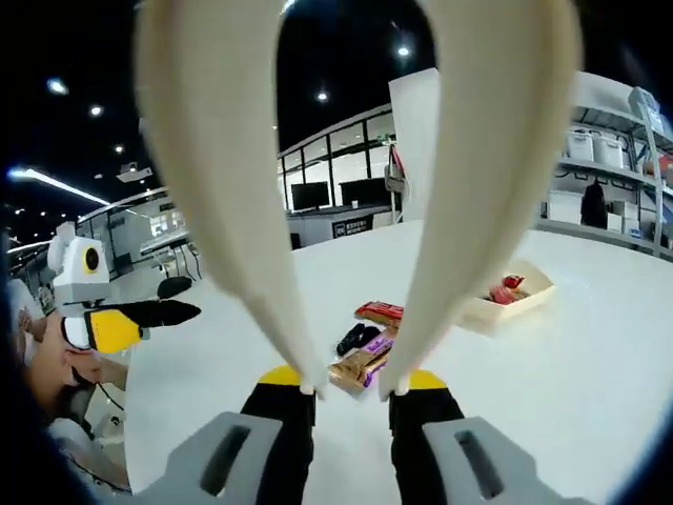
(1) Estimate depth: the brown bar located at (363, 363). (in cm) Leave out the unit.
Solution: 16
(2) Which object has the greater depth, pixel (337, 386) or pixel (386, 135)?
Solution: pixel (386, 135)
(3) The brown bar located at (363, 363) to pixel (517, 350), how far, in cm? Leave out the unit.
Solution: 15
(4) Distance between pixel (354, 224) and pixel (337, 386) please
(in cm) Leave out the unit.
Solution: 222
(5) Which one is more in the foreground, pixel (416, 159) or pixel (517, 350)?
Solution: pixel (517, 350)
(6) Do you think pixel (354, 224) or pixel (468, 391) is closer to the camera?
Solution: pixel (468, 391)
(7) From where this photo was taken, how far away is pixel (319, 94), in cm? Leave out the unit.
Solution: 278
